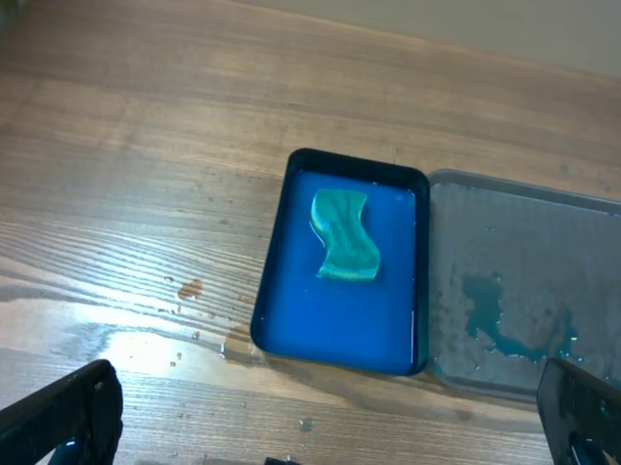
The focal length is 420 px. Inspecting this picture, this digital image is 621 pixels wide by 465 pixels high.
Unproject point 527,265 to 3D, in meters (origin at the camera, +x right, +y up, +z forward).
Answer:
(0.282, -0.043, 0.531)

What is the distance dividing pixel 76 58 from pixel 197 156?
271 millimetres

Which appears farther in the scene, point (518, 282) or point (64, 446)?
point (518, 282)

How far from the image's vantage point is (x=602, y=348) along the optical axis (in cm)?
48.2

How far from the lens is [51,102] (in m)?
0.601

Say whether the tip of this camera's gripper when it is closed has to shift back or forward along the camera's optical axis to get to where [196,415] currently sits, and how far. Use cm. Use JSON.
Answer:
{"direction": "forward", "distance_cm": 32.2}

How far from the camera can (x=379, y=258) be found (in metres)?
0.484

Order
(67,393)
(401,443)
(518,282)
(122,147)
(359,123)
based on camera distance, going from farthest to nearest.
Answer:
(359,123) → (122,147) → (518,282) → (401,443) → (67,393)

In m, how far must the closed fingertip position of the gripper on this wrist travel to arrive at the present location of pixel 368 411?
0.372

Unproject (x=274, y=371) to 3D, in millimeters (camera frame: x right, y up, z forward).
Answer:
(-37, -146, 443)

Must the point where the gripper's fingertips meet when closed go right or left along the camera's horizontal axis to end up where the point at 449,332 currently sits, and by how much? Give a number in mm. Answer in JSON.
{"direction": "right", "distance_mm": 157}

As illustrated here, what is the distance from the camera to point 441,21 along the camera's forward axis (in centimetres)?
72.4

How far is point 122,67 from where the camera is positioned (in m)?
0.649

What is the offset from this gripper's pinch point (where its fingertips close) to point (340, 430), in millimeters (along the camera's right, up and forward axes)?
(27, -166, 324)

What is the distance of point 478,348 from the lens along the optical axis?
1.546ft

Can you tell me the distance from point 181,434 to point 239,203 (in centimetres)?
27.1

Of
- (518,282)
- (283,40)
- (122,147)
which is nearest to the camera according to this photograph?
(518,282)

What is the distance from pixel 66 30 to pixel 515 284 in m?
0.772

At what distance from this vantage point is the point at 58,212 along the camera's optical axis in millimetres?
513

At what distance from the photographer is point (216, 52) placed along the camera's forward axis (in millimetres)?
685

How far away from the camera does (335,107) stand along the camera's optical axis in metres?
0.646

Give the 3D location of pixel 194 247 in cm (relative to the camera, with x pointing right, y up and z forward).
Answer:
(-13.7, -1.8, 50.5)

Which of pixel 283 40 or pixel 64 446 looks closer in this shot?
pixel 64 446

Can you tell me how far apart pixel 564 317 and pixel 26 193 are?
676 millimetres

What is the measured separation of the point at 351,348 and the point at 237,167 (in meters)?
0.281

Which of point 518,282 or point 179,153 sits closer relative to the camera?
point 518,282

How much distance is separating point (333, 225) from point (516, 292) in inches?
9.65
